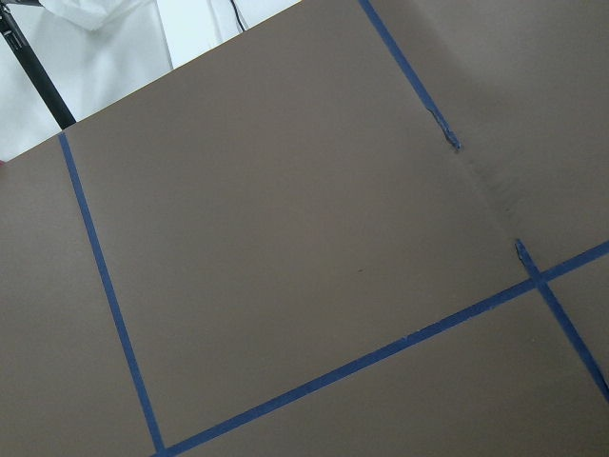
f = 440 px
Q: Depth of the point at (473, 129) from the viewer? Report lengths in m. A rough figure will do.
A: 0.45
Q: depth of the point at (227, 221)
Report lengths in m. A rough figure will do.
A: 0.49
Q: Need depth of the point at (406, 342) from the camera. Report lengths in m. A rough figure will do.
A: 0.42
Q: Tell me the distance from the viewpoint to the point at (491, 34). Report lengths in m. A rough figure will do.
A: 0.47
